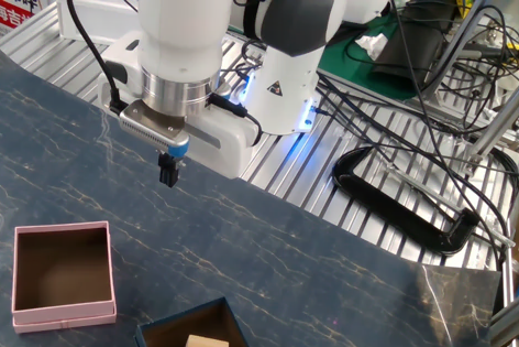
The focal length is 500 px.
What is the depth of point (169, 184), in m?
0.67
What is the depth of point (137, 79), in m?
0.52
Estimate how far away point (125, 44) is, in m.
0.54
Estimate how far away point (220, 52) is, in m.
0.50
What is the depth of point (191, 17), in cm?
43.0
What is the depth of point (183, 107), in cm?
51.6
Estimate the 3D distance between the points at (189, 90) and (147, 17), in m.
0.08
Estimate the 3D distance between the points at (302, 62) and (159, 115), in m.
0.53
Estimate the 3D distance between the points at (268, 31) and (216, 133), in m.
0.12
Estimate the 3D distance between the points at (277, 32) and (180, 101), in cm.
11.7
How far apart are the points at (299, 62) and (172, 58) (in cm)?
57.4
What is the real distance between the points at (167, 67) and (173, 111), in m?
0.06
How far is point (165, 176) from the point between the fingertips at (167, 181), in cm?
2.1
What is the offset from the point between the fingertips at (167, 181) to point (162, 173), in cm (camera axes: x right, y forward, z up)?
-0.6, -2.1, 1.0
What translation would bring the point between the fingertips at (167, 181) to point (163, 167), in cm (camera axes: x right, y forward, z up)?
-0.4, -3.1, 1.6
